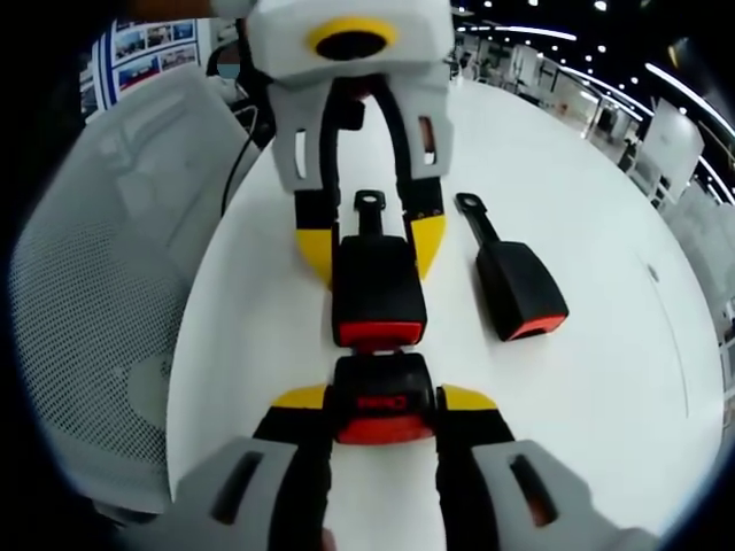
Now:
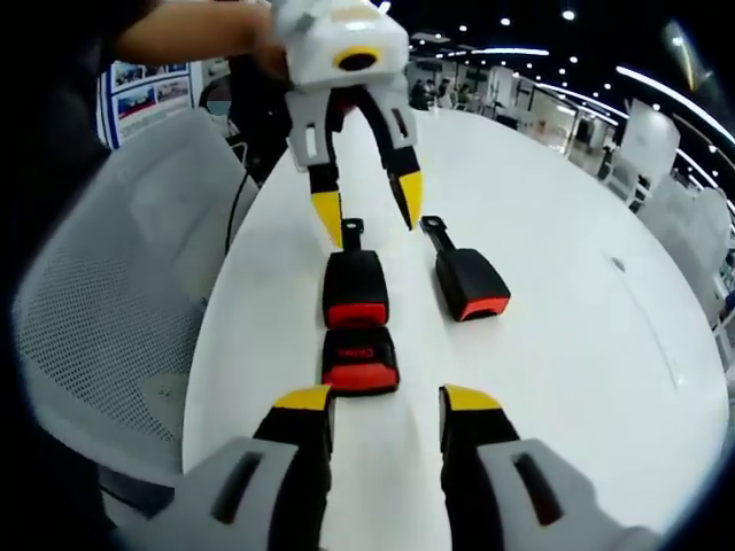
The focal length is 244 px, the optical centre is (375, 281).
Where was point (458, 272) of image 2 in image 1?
[509, 277]
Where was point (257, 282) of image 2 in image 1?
[250, 273]
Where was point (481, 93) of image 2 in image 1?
[503, 69]
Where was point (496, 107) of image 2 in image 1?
[519, 84]
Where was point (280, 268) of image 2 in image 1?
[279, 253]
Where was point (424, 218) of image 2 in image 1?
[459, 196]
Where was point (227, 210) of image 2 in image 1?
[222, 180]
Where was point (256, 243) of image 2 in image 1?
[252, 220]
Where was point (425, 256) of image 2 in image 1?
[462, 242]
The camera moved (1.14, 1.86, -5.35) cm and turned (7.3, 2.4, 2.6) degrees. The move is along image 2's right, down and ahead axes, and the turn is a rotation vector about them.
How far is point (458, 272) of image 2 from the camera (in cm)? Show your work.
Match in image 1: (509, 277)
Lens distortion: too large to triangulate
Estimated depth: about 20.1 cm
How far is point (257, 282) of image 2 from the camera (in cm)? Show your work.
Match in image 1: (250, 273)
Lens distortion: too large to triangulate
Estimated depth: about 22.1 cm
